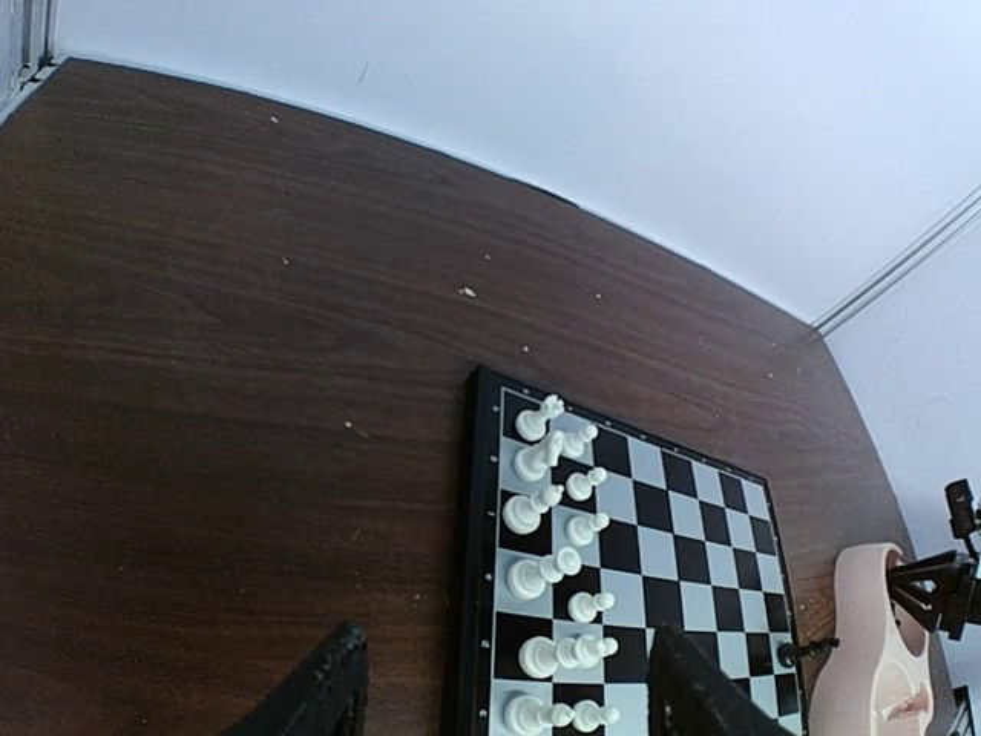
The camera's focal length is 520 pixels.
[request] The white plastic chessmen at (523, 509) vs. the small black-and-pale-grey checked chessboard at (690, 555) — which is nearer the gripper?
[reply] Closer one's the white plastic chessmen.
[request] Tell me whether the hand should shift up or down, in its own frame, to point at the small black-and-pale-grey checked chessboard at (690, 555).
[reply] Go down.
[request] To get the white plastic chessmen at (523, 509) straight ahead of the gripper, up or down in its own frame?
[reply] Move the gripper down.
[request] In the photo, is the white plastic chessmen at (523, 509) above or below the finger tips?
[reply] In the photo, the white plastic chessmen at (523, 509) is above the finger tips.
